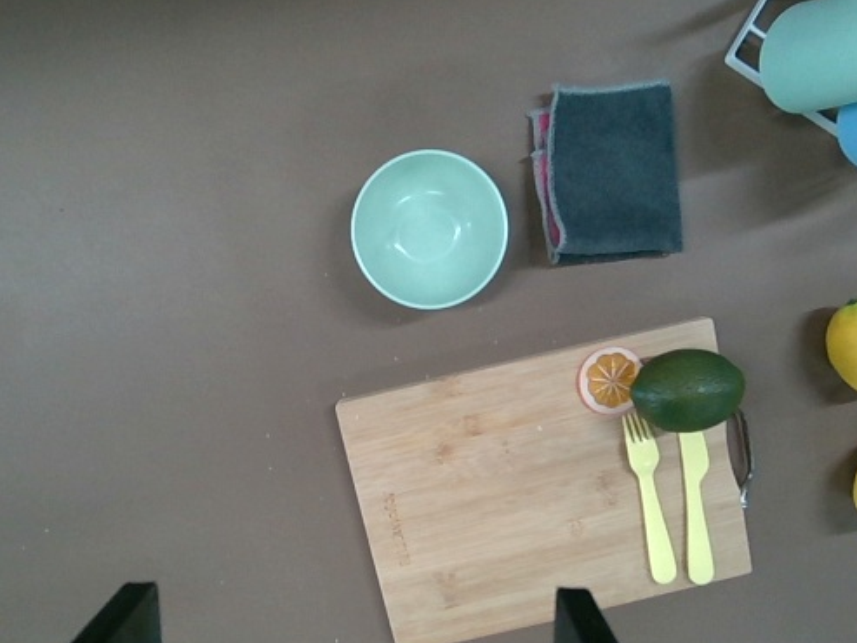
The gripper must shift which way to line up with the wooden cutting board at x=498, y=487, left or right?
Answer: right
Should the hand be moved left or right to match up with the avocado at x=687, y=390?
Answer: right
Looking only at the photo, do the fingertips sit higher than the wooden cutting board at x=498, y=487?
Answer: nope
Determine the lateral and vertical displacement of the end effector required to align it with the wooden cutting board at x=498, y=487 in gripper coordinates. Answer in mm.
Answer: 93 mm to the right; 99 mm down
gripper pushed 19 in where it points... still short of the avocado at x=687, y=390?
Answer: nope
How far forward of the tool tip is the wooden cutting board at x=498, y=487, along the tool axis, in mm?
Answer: 410 mm
